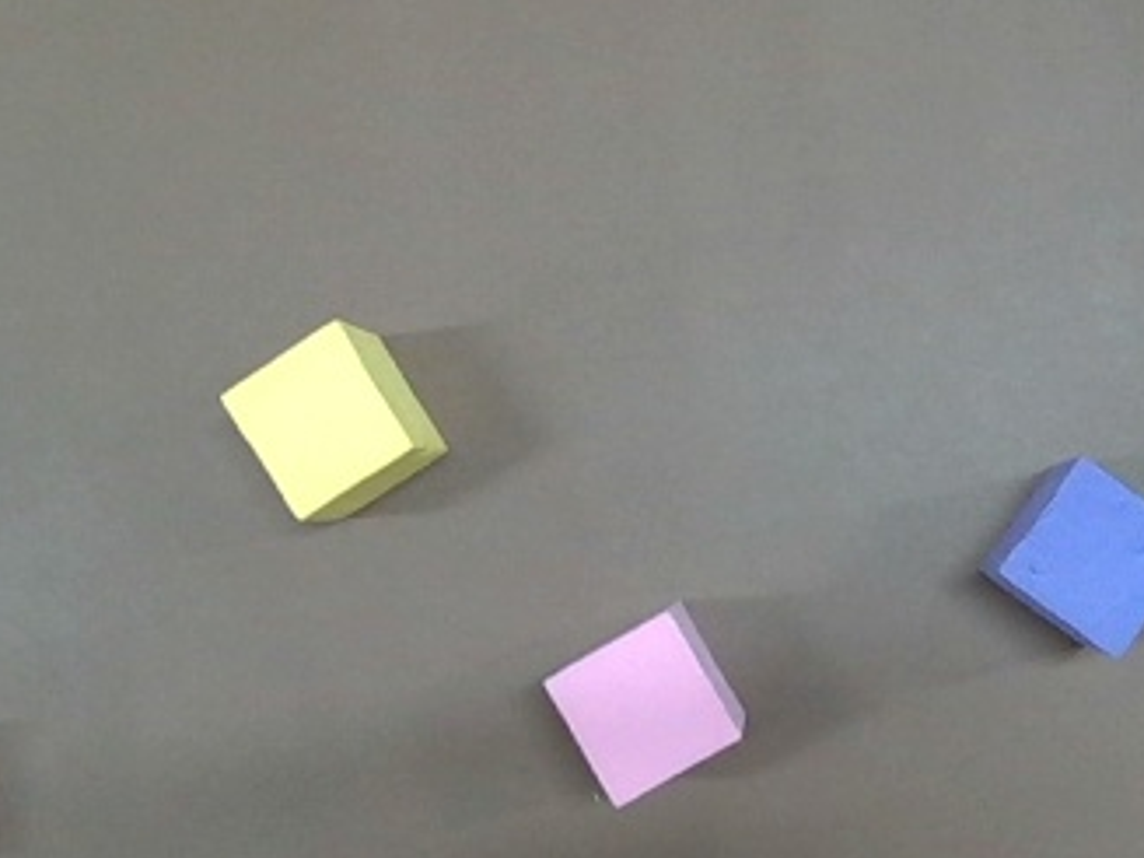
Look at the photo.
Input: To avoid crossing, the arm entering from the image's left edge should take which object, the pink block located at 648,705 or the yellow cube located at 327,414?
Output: The yellow cube.
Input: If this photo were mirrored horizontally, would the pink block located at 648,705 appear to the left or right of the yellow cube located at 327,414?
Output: Left.
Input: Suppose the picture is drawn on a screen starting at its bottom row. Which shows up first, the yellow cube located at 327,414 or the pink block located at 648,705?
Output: The pink block.
